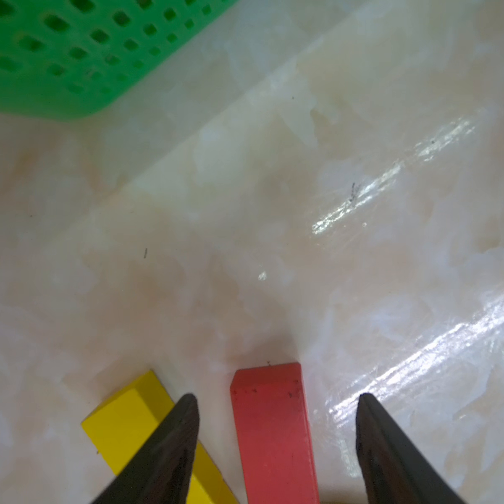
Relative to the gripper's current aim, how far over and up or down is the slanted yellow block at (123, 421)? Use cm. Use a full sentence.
Aligning the claw with the slanted yellow block at (123, 421) in the gripper's own frame takes 6.5 cm left and 2.5 cm down.
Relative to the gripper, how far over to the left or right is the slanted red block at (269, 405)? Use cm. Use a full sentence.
With respect to the gripper tips, the lateral displacement of the slanted red block at (269, 405) is 0.4 cm left.
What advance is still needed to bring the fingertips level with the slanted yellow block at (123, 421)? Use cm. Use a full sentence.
Only counting the approach direction, the slanted yellow block at (123, 421) is forward of the fingertip plane by 1.2 cm.
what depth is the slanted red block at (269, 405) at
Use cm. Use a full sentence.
The slanted red block at (269, 405) lies at roughly 11.4 cm from the camera.
